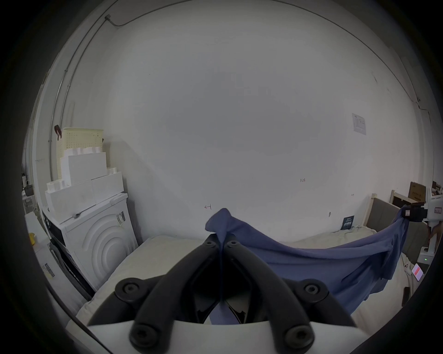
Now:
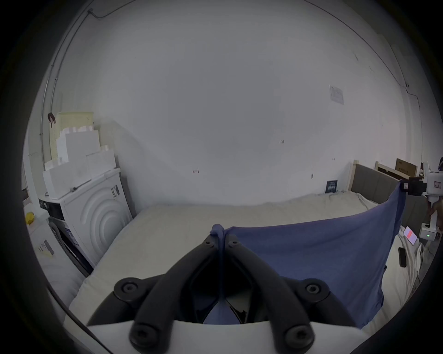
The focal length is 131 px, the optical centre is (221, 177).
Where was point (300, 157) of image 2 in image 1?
[316, 195]
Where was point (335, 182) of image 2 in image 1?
[351, 217]
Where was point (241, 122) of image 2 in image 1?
[258, 159]
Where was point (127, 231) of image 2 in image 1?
[131, 261]
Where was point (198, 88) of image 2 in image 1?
[214, 119]
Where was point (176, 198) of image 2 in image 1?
[184, 231]
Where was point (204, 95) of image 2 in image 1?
[220, 127]
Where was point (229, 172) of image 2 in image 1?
[242, 211]
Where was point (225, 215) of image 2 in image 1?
hidden
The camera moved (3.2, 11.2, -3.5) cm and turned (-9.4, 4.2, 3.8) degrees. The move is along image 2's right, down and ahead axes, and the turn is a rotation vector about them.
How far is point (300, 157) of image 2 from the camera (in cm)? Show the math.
In image 1: (316, 195)
Lens distortion: too large to triangulate
Depth ≈ 91.9 cm
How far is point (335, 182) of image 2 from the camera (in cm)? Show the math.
In image 1: (351, 217)
Lens distortion: too large to triangulate
Depth ≈ 100.3 cm
